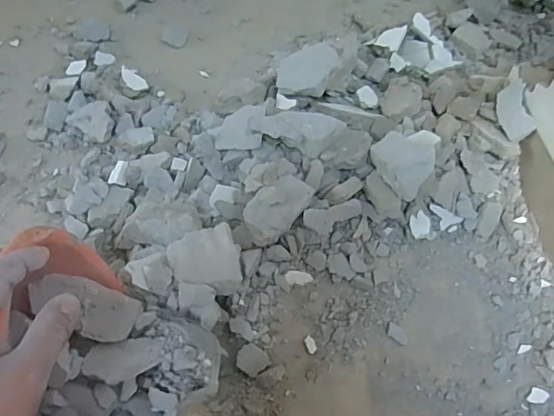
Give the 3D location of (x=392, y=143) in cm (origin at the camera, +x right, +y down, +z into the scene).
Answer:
(14.4, -8.0, 60.9)

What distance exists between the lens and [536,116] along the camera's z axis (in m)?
0.60

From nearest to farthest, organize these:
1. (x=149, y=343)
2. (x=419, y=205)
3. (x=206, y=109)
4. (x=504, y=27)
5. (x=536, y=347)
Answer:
(x=149, y=343), (x=536, y=347), (x=419, y=205), (x=206, y=109), (x=504, y=27)

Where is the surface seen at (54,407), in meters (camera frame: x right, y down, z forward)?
(-0.201, 0.181, 0.444)

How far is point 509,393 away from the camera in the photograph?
533mm

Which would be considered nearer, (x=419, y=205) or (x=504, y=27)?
(x=419, y=205)

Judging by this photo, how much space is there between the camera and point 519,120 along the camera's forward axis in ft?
2.04

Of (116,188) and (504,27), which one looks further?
(504,27)

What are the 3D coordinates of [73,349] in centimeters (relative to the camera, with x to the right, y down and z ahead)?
(-19.1, 13.3, 46.1)

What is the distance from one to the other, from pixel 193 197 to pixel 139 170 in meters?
0.09

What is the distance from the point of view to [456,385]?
1.763 feet

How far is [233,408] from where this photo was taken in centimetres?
50.6

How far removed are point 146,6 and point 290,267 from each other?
56.6 cm

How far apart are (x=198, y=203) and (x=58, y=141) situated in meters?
0.24

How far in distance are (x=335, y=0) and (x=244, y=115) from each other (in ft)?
1.25

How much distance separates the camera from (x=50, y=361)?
28.6 centimetres

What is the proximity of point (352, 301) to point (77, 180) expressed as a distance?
15.20 inches

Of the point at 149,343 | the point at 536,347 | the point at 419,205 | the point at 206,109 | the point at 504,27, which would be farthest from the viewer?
the point at 504,27

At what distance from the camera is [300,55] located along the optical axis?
2.304ft

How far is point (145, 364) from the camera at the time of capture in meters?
0.46

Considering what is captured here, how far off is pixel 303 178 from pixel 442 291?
222 millimetres

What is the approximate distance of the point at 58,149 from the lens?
699mm
